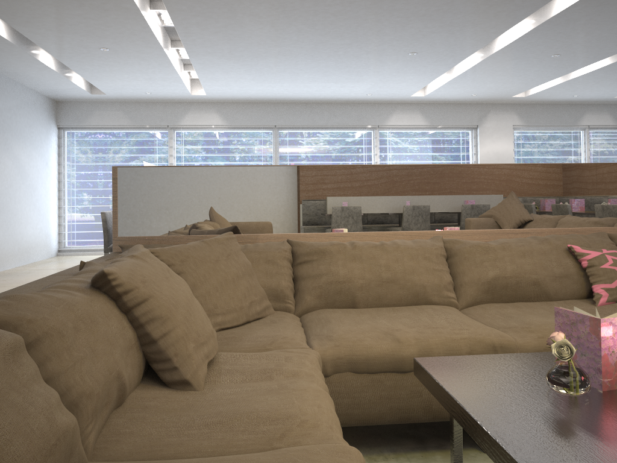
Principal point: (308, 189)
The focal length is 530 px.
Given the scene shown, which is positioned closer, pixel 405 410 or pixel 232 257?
pixel 405 410

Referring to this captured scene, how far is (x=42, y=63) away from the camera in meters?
6.30

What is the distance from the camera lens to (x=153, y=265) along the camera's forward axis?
1.50 meters

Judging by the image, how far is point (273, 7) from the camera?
4579 millimetres

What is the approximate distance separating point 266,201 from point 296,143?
6732mm

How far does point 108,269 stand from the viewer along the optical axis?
1.24 metres

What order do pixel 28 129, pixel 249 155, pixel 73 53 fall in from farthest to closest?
pixel 249 155 → pixel 28 129 → pixel 73 53

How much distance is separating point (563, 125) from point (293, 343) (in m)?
9.23

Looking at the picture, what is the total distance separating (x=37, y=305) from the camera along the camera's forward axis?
3.39 feet

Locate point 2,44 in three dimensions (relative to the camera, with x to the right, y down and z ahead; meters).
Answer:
(-3.17, -1.50, 5.52)

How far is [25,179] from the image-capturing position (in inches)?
293

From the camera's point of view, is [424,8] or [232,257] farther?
[424,8]

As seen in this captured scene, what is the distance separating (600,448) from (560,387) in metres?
0.24

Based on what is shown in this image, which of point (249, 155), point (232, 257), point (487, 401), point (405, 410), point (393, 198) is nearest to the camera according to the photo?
point (487, 401)

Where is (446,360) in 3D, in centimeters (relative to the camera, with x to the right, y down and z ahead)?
(36, 45, 141)

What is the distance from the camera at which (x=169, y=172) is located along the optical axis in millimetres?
2454

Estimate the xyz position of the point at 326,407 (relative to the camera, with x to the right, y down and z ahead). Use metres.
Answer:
(0.04, 0.48, 1.18)

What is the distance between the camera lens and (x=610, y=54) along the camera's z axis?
20.5ft

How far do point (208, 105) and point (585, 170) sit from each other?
7050mm

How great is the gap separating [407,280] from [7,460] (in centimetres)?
175

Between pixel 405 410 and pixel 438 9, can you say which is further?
pixel 438 9

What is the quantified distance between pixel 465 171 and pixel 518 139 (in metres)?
7.64

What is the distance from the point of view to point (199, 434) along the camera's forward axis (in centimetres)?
103
